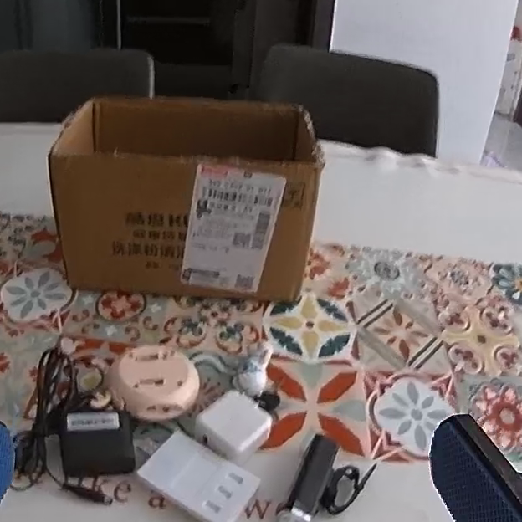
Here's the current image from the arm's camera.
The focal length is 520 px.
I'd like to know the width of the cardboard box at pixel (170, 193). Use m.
0.231 m
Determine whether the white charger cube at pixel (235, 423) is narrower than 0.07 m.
Yes
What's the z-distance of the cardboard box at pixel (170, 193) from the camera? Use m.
0.433 m
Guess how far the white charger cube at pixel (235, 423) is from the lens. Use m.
0.363 m
